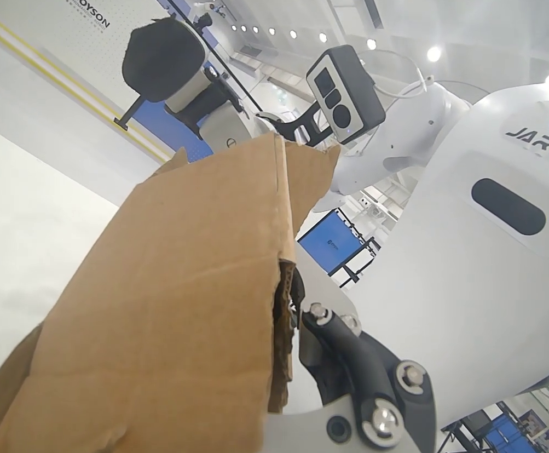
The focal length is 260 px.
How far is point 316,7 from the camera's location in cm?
523.0

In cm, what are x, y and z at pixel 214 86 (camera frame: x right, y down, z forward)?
(-4.6, -10.7, 20.6)

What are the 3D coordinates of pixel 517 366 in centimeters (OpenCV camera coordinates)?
(21.7, 12.3, 20.5)

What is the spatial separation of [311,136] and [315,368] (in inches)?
9.58

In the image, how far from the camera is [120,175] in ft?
6.613

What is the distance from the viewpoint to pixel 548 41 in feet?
10.458

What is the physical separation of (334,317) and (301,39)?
24.404 ft

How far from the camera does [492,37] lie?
12.110 ft

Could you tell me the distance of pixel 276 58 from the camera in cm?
603.7

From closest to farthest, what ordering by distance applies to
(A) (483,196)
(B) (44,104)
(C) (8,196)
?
(A) (483,196) < (C) (8,196) < (B) (44,104)

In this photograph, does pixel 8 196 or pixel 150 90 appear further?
pixel 8 196

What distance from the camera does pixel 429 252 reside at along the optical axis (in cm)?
27.8

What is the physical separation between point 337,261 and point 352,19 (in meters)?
4.605

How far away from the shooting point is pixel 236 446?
0.050m

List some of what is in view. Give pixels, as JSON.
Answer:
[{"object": "carton", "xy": [168, 300]}]

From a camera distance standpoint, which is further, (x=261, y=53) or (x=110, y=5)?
(x=261, y=53)

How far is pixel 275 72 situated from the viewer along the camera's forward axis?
5.923 meters

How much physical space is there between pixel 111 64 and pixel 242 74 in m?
3.715
